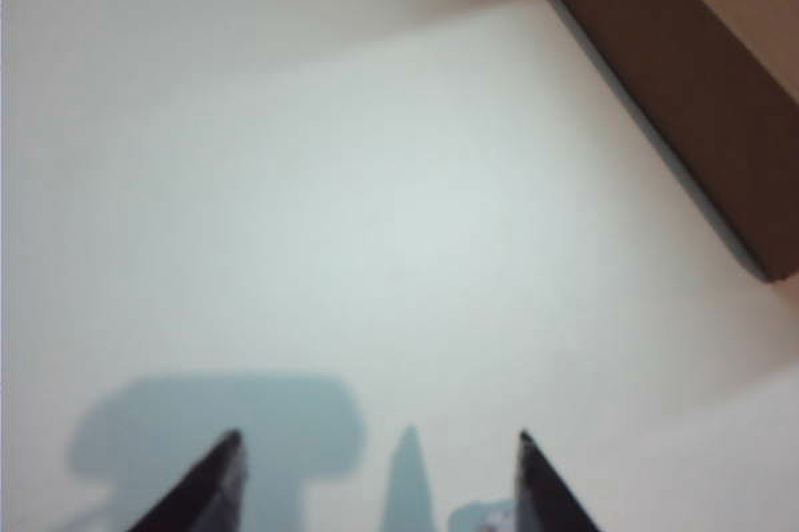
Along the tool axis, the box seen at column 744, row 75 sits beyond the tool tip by 12.8 centimetres.
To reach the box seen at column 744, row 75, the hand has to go right.
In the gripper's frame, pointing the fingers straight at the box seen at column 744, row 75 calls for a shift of 10.6 centimetres to the right and 2.4 centimetres up.
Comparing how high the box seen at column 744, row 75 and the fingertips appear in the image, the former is higher.
